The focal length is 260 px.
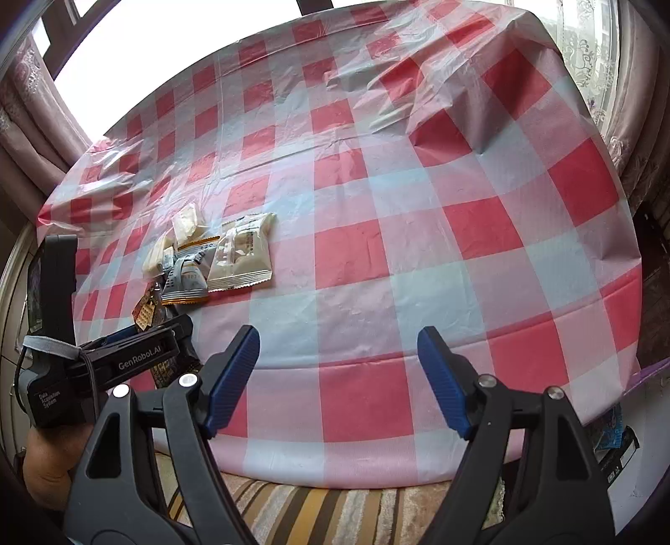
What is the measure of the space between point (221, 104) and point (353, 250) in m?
0.393

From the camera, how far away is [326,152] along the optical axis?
0.931 ft

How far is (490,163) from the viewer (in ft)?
0.662

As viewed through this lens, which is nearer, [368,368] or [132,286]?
[368,368]

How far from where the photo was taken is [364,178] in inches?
9.58

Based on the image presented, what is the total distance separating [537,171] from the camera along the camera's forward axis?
166 mm

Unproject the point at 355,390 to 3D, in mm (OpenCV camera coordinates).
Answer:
(10, 82, 147)

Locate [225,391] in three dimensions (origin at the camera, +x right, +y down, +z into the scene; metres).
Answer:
(-0.038, 0.044, 0.072)

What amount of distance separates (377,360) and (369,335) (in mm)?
18

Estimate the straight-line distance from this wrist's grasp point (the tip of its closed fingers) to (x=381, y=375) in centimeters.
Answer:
4.7

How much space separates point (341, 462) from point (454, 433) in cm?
7.0

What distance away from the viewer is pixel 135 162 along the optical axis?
0.402 m

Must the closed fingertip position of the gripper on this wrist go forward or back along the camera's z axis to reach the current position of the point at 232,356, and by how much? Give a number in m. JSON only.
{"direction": "back", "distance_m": 0.044}

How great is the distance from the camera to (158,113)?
15.48 inches

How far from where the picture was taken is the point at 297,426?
0.142 m

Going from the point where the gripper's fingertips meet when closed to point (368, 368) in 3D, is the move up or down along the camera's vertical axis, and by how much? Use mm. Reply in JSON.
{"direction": "down", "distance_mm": 32}

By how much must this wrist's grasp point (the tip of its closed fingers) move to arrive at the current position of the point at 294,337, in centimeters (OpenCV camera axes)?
(-3.4, 1.8, 4.8)

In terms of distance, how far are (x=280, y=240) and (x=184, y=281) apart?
10.0 cm

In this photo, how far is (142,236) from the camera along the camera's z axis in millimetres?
317

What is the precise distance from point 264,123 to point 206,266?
24.8 cm

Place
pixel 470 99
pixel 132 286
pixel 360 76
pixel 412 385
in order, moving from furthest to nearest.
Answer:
pixel 360 76 > pixel 132 286 > pixel 470 99 > pixel 412 385

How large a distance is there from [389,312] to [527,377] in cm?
10.7

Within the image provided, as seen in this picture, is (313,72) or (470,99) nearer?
(470,99)

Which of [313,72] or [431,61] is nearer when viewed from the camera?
[431,61]

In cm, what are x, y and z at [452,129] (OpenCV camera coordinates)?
(11.5, -13.3, 22.0)

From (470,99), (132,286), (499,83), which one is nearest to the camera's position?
(499,83)

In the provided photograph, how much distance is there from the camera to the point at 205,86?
370 millimetres
